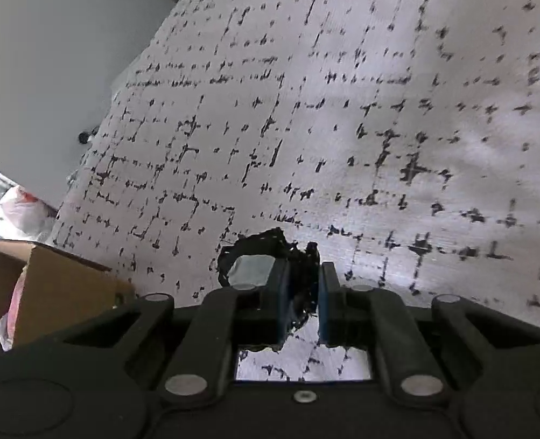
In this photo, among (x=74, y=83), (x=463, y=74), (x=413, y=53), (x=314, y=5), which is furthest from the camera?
(x=74, y=83)

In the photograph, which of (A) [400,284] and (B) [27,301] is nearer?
(A) [400,284]

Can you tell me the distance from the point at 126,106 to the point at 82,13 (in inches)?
42.17

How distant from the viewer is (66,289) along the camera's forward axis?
252mm

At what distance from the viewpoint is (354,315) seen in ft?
0.315

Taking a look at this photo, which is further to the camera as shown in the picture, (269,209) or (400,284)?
(269,209)

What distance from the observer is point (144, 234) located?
1.066ft

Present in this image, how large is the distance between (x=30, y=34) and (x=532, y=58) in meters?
1.374

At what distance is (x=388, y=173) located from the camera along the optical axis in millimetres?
220

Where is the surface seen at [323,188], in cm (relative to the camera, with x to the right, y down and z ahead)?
(3.3, -1.9, 24.3)

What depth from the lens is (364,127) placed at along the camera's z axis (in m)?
0.241

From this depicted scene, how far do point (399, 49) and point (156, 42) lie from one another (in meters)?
0.316

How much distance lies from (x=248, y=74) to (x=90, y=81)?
46.75 inches

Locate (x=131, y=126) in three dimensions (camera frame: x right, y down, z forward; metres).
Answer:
(-0.145, -0.093, 0.394)

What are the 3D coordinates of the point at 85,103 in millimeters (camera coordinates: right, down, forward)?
(-661, -390, 1274)

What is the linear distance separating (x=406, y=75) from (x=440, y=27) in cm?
4.6

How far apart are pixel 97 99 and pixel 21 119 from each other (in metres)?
0.296

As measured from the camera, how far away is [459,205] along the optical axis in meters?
0.189

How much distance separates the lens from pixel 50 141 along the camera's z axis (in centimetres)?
121.1

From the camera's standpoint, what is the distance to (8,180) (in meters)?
1.150

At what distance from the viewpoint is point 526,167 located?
0.171 metres

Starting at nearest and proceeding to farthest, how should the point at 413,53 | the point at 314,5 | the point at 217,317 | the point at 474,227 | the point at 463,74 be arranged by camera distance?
the point at 217,317, the point at 474,227, the point at 463,74, the point at 413,53, the point at 314,5

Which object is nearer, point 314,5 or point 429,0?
point 429,0
